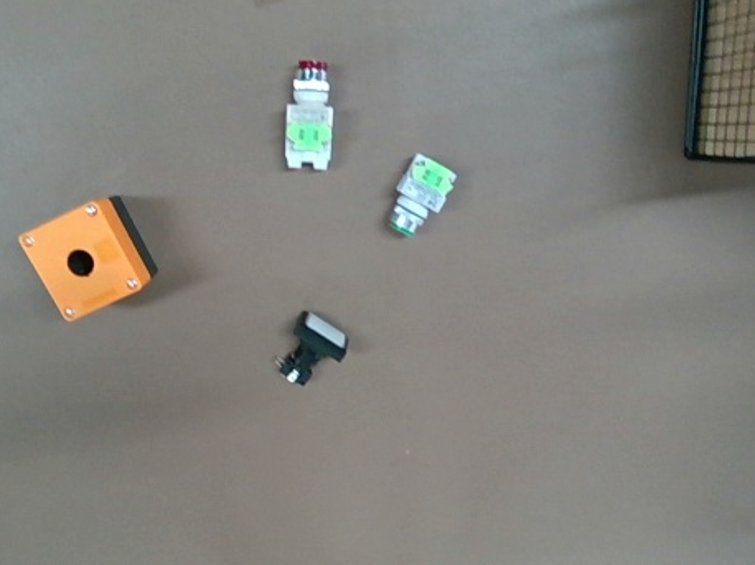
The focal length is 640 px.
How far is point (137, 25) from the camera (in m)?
0.508
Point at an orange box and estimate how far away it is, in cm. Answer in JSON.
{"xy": [89, 254], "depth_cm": 50.3}
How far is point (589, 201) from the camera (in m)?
0.559
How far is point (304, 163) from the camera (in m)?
0.543
